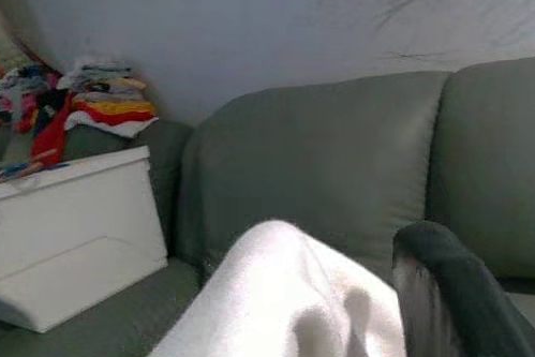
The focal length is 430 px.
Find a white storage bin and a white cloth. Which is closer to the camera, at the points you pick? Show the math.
White storage bin: pixel (63, 236), depth ~ 83.5 cm
White cloth: pixel (128, 129), depth ~ 119.0 cm
Compare the depths: 83.5 < 119.0
Closer: white storage bin
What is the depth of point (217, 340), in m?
0.066
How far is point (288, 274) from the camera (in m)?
0.082
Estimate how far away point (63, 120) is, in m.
1.203
